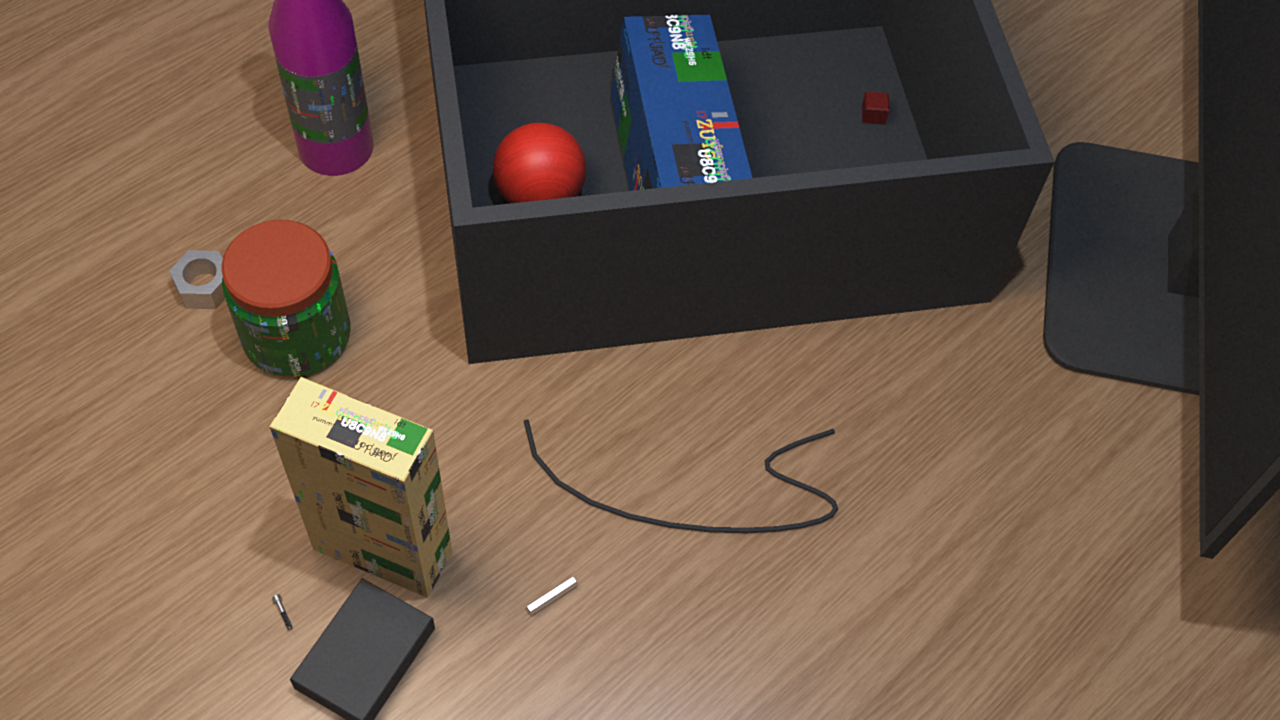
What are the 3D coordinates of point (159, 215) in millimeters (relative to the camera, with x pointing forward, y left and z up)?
(1129, 370, 111)

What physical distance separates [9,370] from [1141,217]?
2.835 ft

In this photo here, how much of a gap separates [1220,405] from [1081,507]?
0.476 feet

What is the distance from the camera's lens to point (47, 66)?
47.26 inches

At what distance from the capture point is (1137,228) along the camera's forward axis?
1153 millimetres

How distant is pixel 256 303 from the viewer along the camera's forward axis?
98.1cm

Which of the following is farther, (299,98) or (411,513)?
(299,98)

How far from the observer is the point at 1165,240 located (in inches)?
45.20

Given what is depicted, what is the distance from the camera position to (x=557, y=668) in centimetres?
95.7

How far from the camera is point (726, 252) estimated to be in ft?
3.29

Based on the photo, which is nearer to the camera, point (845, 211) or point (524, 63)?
point (845, 211)

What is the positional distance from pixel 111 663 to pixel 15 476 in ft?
0.52

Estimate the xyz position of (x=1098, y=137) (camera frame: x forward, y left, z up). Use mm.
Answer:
(1213, -379, 184)

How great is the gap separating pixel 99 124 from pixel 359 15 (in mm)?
232

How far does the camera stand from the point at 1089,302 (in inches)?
43.87

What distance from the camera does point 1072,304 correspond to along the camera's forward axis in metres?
1.11

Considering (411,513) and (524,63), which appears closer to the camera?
(411,513)
